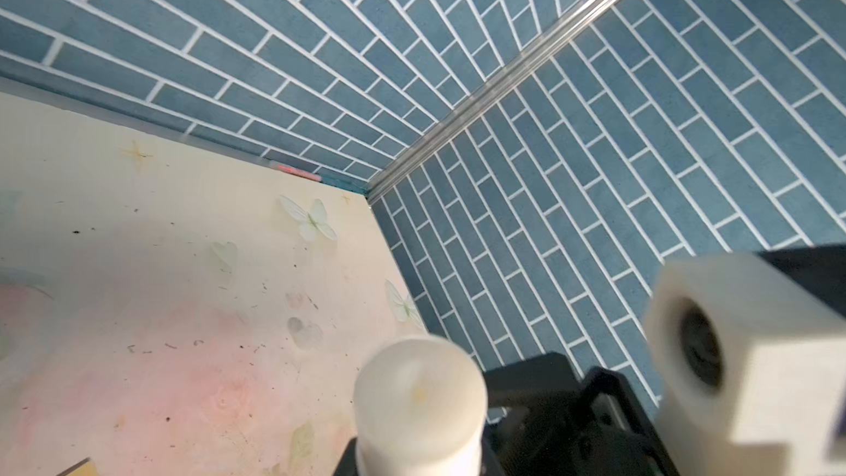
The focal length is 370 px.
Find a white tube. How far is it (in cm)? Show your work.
Pixel: (419, 399)
Edges: (357, 436), (481, 435)
Size in pixels = sqrt((481 - 357)**2 + (436 - 435)**2) = 124 px
Real size ~ 2.1 cm
Distance from the camera = focal length * real size / size in pixels = 370 * 2.1 / 124 = 6.3 cm
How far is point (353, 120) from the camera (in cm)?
64.4
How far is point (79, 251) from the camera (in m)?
0.316
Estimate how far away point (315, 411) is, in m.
0.426
